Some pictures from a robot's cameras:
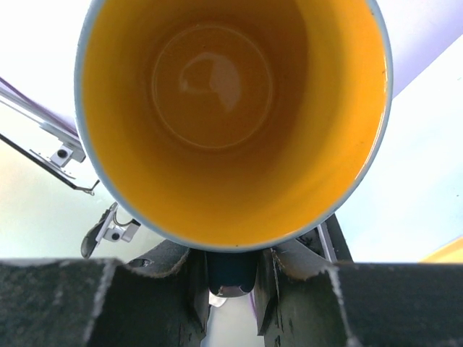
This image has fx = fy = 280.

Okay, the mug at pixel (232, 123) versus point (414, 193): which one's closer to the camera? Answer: The mug at pixel (232, 123)
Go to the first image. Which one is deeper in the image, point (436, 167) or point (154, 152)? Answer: Point (436, 167)
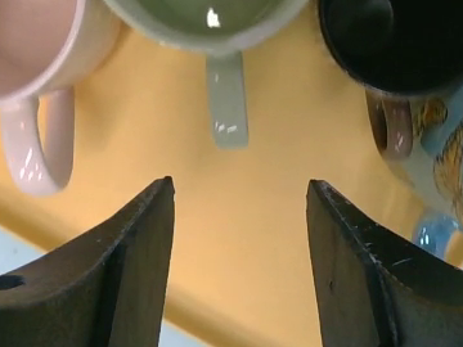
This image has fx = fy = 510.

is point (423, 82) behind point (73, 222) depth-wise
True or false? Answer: False
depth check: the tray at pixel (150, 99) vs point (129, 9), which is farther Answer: The tray at pixel (150, 99)
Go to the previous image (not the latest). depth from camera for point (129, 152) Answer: Approx. 0.096 m
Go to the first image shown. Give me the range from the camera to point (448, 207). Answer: Approx. 0.396 m
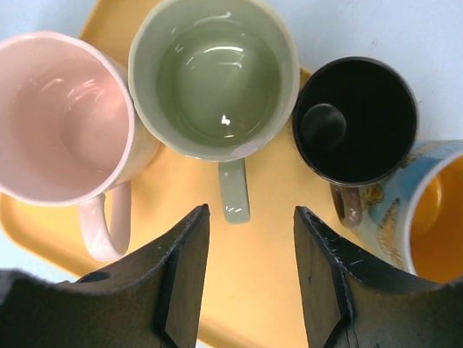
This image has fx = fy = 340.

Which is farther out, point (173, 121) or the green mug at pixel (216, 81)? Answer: The green mug at pixel (216, 81)
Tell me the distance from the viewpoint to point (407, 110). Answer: Approx. 0.178 m
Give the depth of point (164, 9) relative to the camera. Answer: Approx. 0.175 m
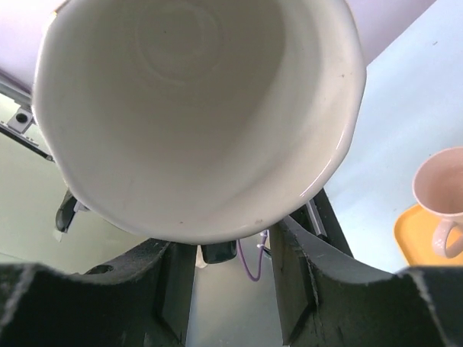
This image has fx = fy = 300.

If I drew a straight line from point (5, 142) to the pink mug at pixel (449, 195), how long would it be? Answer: Approx. 1.335 m
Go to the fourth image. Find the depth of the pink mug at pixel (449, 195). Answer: Approx. 0.380 m
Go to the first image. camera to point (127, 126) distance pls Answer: Approx. 0.102 m
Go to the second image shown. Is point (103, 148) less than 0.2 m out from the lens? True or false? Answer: False
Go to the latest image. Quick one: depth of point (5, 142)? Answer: Approx. 1.100 m
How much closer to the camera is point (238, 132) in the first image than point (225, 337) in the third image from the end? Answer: 0.143 m
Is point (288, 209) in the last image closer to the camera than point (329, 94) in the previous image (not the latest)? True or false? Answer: True
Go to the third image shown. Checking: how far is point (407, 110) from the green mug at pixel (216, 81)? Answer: Approx. 0.135 m
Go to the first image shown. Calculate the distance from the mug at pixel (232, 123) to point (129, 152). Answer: Approx. 0.068 m
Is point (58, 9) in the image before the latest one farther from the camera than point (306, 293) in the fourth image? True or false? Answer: True
